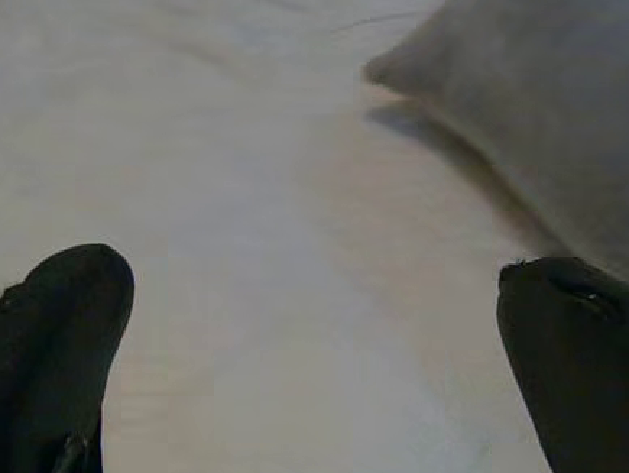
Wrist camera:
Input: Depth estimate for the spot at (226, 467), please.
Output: 27.2 cm
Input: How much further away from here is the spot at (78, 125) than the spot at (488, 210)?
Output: 10.9 cm
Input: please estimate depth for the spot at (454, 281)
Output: 34.3 cm
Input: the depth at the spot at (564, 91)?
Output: 28.1 cm
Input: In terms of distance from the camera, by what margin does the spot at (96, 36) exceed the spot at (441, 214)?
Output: 22.9 cm
